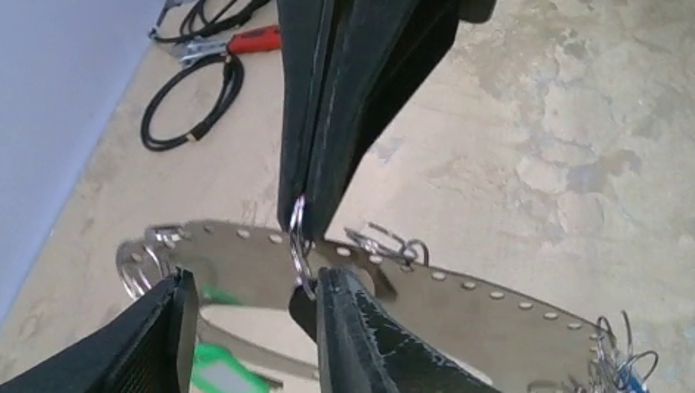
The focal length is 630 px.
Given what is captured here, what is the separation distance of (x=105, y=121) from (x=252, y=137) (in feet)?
1.122

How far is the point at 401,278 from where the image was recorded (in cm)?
18.1

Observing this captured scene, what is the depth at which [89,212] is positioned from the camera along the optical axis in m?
0.739

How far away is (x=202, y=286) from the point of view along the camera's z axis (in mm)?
192

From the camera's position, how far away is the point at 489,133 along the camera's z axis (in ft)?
1.672

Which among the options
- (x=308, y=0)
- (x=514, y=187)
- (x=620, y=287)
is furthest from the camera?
(x=514, y=187)

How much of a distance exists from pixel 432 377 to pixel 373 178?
457mm

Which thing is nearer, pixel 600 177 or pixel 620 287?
pixel 620 287

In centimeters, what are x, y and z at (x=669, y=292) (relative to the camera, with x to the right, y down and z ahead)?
(18.3, 5.4, 37.9)

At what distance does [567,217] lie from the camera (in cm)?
43.6

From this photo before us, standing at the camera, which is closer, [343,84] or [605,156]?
[343,84]

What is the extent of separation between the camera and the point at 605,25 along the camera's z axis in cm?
51.7

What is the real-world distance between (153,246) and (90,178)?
654 mm

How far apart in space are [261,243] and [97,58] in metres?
0.806

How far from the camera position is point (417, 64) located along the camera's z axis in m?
0.183

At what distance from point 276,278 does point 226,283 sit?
1.7 cm

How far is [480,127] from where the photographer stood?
1.700 ft

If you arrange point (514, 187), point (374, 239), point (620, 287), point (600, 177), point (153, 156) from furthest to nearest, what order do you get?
point (153, 156) > point (374, 239) > point (514, 187) > point (600, 177) > point (620, 287)

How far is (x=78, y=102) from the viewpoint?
2.780 feet

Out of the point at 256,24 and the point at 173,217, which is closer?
the point at 173,217

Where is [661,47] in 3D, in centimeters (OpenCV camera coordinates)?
(22.9, -10.9, 47.8)

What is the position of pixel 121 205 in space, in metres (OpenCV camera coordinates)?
(-0.262, 0.010, 0.713)

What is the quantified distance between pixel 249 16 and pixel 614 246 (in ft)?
1.853
